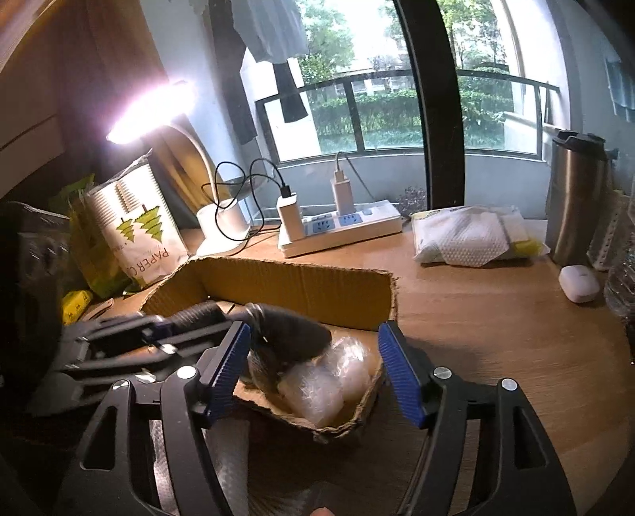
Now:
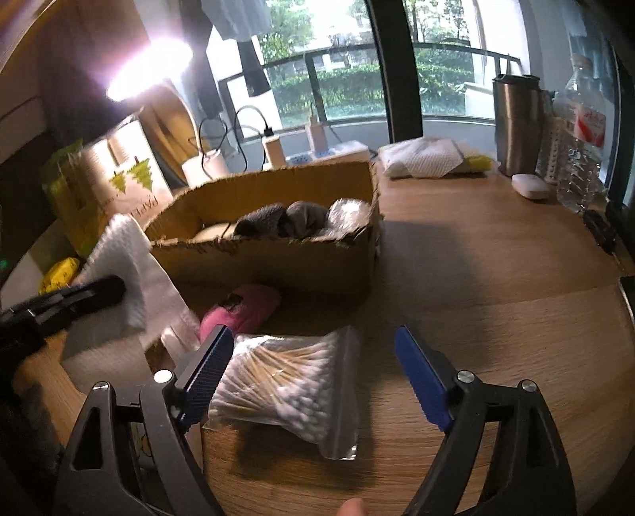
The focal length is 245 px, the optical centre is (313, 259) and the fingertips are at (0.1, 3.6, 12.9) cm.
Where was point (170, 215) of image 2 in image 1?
[170, 289]
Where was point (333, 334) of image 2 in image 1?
[306, 494]
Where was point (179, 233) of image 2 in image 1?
[179, 308]
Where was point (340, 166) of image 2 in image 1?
[355, 275]
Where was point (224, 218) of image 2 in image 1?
[229, 296]
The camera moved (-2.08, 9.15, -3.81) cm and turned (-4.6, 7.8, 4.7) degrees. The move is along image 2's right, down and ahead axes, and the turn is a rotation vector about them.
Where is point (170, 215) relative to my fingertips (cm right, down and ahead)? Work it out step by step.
Same point in image 1: (170, 289)
Lens distortion: too large to triangulate
Estimated depth ~ 28.5 cm
Right of the camera ~ -19.2 cm
Down from the camera ~ -5.9 cm
Offset = (right, down, depth) - fingertips = (-19.2, -5.9, 28.5) - (0.1, 3.6, 12.9) = (-19.3, -9.5, 15.6) cm
Is that point where the fingertips would close? no
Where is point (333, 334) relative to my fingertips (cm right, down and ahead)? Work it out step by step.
Same point in image 1: (306, 494)
Lens distortion: too large to triangulate
Estimated depth ~ 15.0 cm
Right of the camera ~ 1.2 cm
Down from the camera ~ 4.8 cm
Offset = (right, down, depth) - fingertips = (1.2, 4.8, 15.0) - (0.1, 3.6, 12.9) = (1.1, 1.2, 2.1) cm
Is that point where the fingertips would close? no
